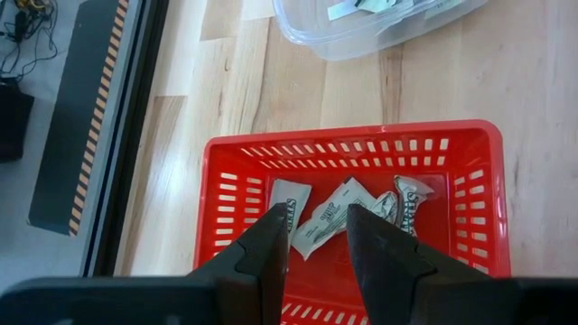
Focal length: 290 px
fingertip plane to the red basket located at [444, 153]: 4.6 cm
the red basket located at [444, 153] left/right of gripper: Right
